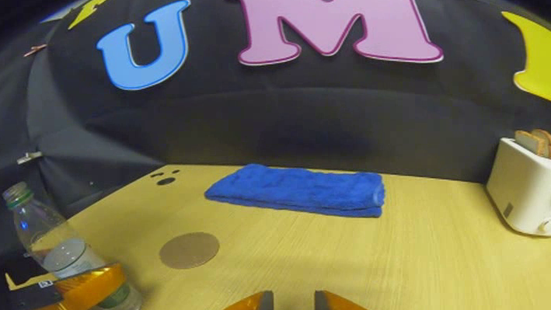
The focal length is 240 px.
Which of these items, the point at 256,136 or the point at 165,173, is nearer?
the point at 256,136

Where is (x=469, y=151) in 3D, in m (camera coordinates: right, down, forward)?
(0.424, -0.053, 0.388)

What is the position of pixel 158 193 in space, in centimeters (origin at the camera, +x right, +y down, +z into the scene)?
(-31.1, 9.4, 56.2)

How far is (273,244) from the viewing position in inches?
12.79

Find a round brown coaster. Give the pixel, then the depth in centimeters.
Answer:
(190, 250), 32.6 centimeters

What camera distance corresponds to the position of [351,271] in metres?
0.25

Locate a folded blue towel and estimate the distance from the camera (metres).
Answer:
(297, 189), 0.457 metres

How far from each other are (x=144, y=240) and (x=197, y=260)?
149 millimetres

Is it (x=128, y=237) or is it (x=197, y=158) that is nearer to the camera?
(x=128, y=237)

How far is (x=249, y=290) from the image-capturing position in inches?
9.33

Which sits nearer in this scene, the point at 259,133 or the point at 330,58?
the point at 330,58

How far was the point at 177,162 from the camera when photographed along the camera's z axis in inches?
28.54

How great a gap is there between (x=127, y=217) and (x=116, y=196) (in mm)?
203

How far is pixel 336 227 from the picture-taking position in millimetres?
350

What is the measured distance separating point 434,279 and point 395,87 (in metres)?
0.38

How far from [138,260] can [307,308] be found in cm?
29.5

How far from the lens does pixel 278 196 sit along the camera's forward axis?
0.44m

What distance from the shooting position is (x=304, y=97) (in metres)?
0.47

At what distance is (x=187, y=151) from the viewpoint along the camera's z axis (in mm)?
671

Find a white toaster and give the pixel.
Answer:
(535,185)
